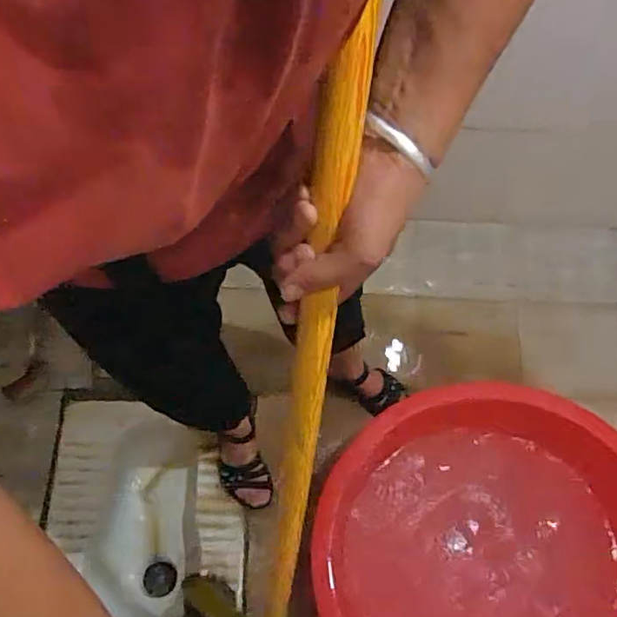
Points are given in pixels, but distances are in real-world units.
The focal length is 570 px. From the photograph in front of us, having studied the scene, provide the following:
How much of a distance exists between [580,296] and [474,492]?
605 mm

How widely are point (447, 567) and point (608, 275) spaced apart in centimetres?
87.2

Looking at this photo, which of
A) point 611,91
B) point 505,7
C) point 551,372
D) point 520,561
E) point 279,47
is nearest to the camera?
point 279,47

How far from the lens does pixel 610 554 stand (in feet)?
3.566

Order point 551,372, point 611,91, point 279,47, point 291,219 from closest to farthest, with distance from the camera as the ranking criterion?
point 279,47
point 291,219
point 551,372
point 611,91

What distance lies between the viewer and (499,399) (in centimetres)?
130.5

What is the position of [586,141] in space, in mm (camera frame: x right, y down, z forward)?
(706, -394, 1570)

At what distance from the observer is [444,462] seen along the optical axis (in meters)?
1.206

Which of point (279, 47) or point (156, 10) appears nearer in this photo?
point (156, 10)

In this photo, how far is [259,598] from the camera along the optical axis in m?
1.058

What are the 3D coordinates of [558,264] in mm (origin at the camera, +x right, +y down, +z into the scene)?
(638, -88, 1513)

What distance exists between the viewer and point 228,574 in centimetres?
109.2

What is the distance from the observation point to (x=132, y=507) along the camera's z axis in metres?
1.243

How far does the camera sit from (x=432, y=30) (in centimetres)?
34.6

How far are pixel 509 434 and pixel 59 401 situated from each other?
995 mm

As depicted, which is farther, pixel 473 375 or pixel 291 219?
pixel 473 375

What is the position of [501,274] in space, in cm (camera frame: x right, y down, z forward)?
(48.5, -6.3, 147.8)

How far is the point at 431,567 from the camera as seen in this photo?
1.090m

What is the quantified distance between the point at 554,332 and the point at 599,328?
4.36 inches

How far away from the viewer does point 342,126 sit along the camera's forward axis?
1.111ft

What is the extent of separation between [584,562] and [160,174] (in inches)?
47.12

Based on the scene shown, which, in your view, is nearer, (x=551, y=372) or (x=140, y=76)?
(x=140, y=76)

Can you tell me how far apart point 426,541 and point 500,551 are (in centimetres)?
15.4
